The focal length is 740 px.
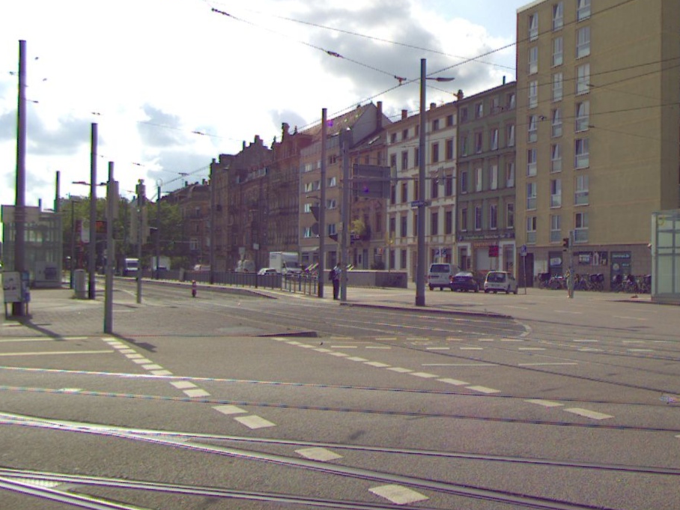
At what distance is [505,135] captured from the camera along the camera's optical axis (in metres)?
64.1

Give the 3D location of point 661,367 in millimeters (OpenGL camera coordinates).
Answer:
(5129, -1716, -11337)

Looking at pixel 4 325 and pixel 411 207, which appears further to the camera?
pixel 411 207

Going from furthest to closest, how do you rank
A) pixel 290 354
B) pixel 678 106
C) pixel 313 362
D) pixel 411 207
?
1. pixel 411 207
2. pixel 678 106
3. pixel 290 354
4. pixel 313 362

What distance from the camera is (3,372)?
33.8 ft

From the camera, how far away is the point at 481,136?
6812cm

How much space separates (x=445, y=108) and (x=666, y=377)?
6452 centimetres

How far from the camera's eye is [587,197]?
54.9 metres

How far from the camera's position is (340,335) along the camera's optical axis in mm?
16049

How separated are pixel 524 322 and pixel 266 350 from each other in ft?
31.6

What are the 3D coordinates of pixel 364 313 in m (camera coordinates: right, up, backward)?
(0.86, -1.87, -24.48)

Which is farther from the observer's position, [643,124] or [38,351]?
[643,124]

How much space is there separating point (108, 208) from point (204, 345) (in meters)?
21.4

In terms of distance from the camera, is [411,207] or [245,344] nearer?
[245,344]

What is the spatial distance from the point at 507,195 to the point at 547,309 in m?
38.9

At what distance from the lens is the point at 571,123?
2217 inches

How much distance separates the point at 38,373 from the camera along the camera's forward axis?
1035 cm

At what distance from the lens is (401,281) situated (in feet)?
202

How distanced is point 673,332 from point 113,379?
13.5 meters

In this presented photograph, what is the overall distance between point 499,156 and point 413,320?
46331 millimetres

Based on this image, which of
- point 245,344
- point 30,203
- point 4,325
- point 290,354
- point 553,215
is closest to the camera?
point 290,354

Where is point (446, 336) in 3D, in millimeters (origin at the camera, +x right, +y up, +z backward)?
(2366, -1729, -16057)

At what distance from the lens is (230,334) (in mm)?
15943
